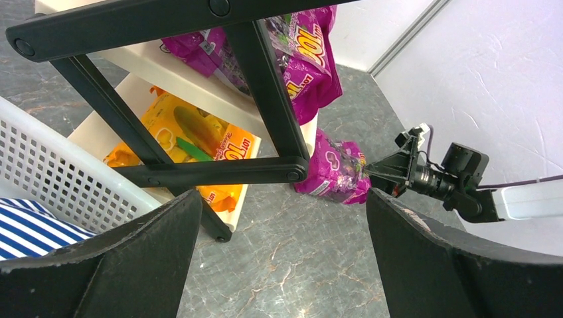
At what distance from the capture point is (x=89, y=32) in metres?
0.182

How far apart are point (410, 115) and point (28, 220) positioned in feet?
3.201

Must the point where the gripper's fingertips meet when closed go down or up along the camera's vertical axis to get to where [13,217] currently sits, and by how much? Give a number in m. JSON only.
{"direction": "down", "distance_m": 0.036}

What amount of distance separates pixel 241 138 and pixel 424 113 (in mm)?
725

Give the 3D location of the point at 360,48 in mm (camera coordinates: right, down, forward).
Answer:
(248, -373, 958)

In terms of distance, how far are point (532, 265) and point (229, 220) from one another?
38.8cm

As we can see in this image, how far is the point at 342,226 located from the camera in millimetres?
556

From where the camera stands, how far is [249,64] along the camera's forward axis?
19.8 centimetres

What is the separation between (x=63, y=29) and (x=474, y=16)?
38.50 inches

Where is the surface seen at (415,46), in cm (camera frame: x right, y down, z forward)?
(43.1, -37.7, 94.6)

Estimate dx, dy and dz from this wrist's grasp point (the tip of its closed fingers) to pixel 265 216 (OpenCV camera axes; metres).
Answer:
(-0.032, 0.077, 0.329)

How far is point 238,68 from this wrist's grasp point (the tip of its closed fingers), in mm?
116

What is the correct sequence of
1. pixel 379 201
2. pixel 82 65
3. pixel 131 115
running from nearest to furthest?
pixel 379 201 → pixel 82 65 → pixel 131 115

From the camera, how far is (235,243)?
426mm

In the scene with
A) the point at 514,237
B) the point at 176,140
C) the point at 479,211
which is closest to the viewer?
the point at 176,140

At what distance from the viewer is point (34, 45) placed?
0.635ft

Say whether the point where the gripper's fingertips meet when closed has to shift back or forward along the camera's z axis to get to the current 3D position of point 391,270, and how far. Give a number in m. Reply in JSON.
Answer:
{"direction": "back", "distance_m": 0.036}

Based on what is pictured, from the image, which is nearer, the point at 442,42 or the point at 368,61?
the point at 442,42

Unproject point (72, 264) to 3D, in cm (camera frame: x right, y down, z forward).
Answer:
(-4.6, 2.2, 6.1)

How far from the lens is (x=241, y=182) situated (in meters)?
0.274

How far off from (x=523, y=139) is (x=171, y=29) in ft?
2.803

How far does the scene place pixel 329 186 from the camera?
0.520 meters

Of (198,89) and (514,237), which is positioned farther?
(514,237)

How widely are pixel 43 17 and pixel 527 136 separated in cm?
91.8

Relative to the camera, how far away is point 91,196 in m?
0.299

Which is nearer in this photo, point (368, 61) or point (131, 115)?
point (131, 115)

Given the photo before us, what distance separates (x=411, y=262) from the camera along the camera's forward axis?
0.095 metres
